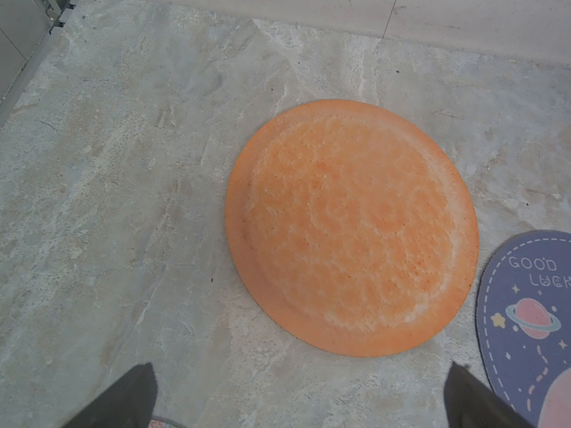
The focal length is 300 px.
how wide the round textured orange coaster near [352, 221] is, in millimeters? It measures about 211 millimeters.
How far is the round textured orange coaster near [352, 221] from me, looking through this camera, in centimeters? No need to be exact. I'd say 25 centimeters.
